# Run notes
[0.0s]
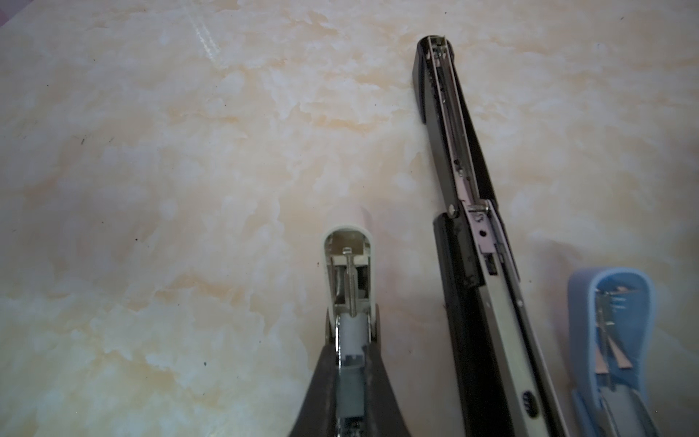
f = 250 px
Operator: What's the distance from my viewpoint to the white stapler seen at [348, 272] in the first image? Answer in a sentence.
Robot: Seen from the camera, the white stapler seen at [348, 272] in the first image lies at a depth of 9.9 cm.
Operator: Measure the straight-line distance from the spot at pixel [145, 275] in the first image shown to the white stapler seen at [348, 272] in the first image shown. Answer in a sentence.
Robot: A straight line from the spot at pixel [145, 275] in the first image shown to the white stapler seen at [348, 272] in the first image shown would be 15.0 cm long.
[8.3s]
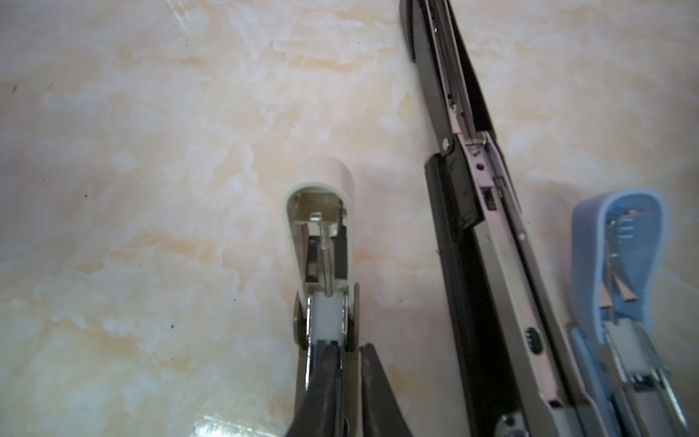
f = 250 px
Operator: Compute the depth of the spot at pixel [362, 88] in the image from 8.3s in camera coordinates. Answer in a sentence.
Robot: Looking through the camera, the spot at pixel [362, 88] in the image from 8.3s is about 16.9 cm away.
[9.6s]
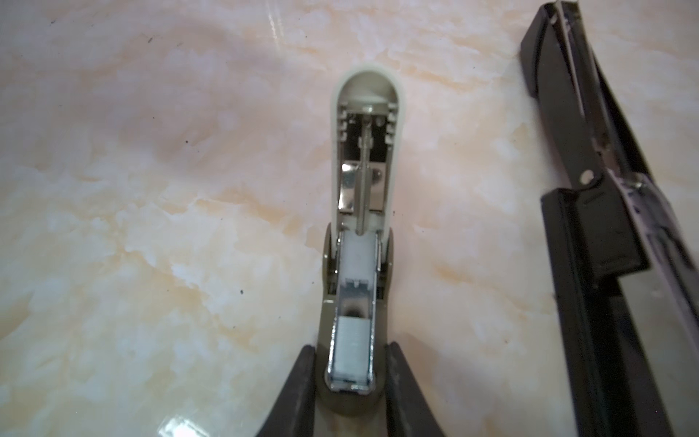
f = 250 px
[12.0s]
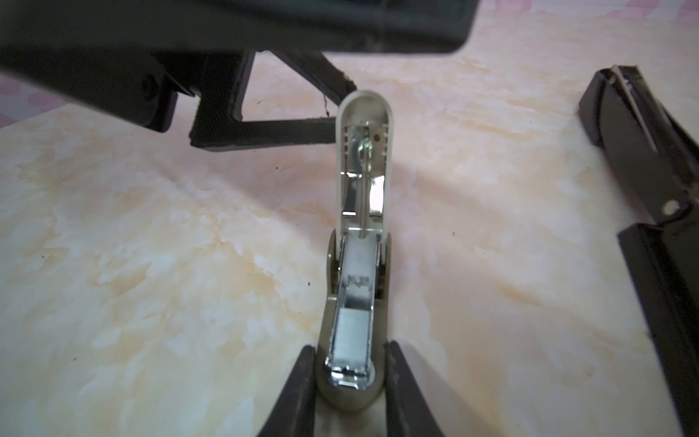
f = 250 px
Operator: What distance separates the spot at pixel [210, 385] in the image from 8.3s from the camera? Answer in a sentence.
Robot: From the look of it, the spot at pixel [210, 385] in the image from 8.3s is 11.5 cm from the camera.
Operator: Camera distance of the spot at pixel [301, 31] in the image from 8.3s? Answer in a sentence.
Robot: The camera depth at the spot at pixel [301, 31] in the image from 8.3s is 18.9 cm.
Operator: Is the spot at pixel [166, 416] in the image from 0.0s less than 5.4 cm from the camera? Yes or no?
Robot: no
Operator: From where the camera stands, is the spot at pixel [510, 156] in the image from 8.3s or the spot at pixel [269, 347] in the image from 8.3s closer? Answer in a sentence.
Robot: Of the spot at pixel [269, 347] in the image from 8.3s and the spot at pixel [510, 156] in the image from 8.3s, the one nearer the lens is the spot at pixel [269, 347] in the image from 8.3s.
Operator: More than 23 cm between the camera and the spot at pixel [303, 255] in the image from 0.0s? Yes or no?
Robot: no
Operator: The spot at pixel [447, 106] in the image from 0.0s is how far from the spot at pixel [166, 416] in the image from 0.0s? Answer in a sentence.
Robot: The straight-line distance between the spot at pixel [166, 416] in the image from 0.0s and the spot at pixel [447, 106] in the image from 0.0s is 24.0 cm.
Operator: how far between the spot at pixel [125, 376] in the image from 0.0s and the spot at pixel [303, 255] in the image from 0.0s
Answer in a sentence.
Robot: The 3D distance between the spot at pixel [125, 376] in the image from 0.0s and the spot at pixel [303, 255] in the image from 0.0s comes to 11.9 cm.
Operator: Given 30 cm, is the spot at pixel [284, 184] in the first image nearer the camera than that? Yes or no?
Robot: yes
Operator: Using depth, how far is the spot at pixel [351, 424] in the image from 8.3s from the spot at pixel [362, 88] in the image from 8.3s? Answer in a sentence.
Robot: The Euclidean distance from the spot at pixel [351, 424] in the image from 8.3s to the spot at pixel [362, 88] in the image from 8.3s measures 17.9 cm.
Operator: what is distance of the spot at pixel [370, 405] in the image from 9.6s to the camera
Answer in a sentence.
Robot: Seen from the camera, the spot at pixel [370, 405] in the image from 9.6s lies at a depth of 8.7 cm.
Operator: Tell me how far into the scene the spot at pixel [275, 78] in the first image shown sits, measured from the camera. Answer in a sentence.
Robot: The distance from the camera to the spot at pixel [275, 78] in the first image shown is 22.7 cm.
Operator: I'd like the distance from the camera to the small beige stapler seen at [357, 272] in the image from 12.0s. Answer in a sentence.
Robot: Seen from the camera, the small beige stapler seen at [357, 272] in the image from 12.0s lies at a depth of 10.1 cm.
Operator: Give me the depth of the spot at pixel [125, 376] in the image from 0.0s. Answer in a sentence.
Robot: Measured from the camera, the spot at pixel [125, 376] in the image from 0.0s is 14.0 cm away.
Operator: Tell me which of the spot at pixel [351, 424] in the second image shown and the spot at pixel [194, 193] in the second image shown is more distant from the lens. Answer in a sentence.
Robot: Depth comparison of the spot at pixel [351, 424] in the second image shown and the spot at pixel [194, 193] in the second image shown: the farther is the spot at pixel [194, 193] in the second image shown.
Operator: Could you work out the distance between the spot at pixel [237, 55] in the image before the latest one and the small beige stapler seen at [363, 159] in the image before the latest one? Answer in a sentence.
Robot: Going straight from the spot at pixel [237, 55] in the image before the latest one to the small beige stapler seen at [363, 159] in the image before the latest one covers 17.3 cm.
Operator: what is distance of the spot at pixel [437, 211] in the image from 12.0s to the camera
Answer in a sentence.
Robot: The spot at pixel [437, 211] in the image from 12.0s appears at a camera distance of 14.6 cm.
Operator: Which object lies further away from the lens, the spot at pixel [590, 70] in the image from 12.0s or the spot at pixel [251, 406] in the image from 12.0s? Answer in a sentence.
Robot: For the spot at pixel [590, 70] in the image from 12.0s versus the spot at pixel [251, 406] in the image from 12.0s, the deeper object is the spot at pixel [590, 70] in the image from 12.0s.
